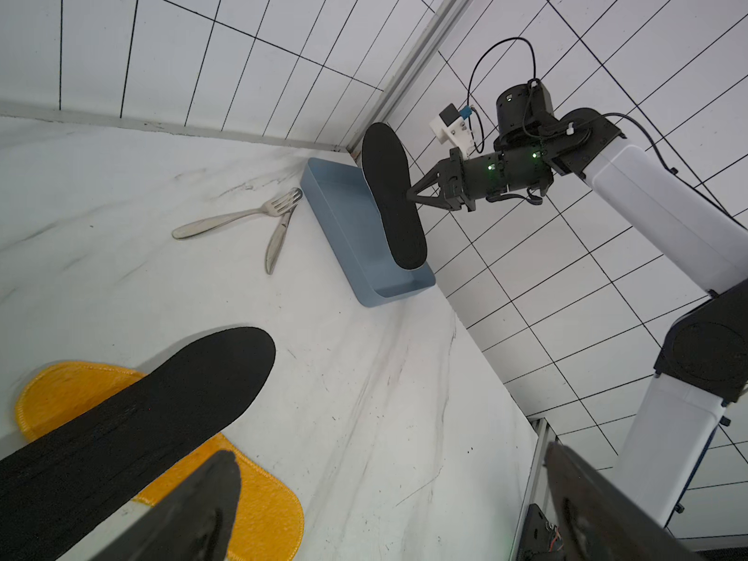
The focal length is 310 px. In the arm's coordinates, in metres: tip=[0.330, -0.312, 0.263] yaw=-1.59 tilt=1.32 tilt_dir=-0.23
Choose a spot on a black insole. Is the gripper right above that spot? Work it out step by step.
Black insole: at (39, 499)
Where the gripper would land: (175, 551)
Gap right in the image ~ -0.089 m
Gap up in the image ~ 0.018 m
Image right, in the arm's axes = (cos(yaw), sin(yaw)) = (cos(-1.59), sin(-1.59)) = (-0.019, -1.000)
Image up, in the arm's axes = (-sin(yaw), cos(yaw)) = (1.000, -0.019)
Move = gap right * image right + gap up * image up = -0.089 * (-0.019, -1.000) + 0.018 * (1.000, -0.019) = (0.020, 0.089) m
Target = tip + move = (0.330, -0.312) + (0.020, 0.089) = (0.350, -0.223) m
Length of the move = sqrt(0.020**2 + 0.089**2) = 0.091 m
Lined up (within 0.02 m)? 0.091 >= 0.02, so no
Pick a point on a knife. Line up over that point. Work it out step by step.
Knife: at (276, 242)
Where the gripper would land: (175, 551)
Gap right in the image ~ -0.005 m (measured in the arm's xy plane; from this camera angle, the point appears right of the landing spot)
Gap up in the image ~ 0.320 m
Image right, in the arm's axes = (cos(yaw), sin(yaw)) = (cos(-1.59), sin(-1.59)) = (-0.019, -1.000)
Image up, in the arm's axes = (-sin(yaw), cos(yaw)) = (1.000, -0.019)
Move = gap right * image right + gap up * image up = -0.005 * (-0.019, -1.000) + 0.320 * (1.000, -0.019) = (0.320, -0.001) m
Target = tip + move = (0.330, -0.312) + (0.320, -0.001) = (0.650, -0.313) m
Length of the move = sqrt(0.320**2 + (-0.001)**2) = 0.320 m
Lined up before moving (within 0.02 m)? 0.320 >= 0.02, so no
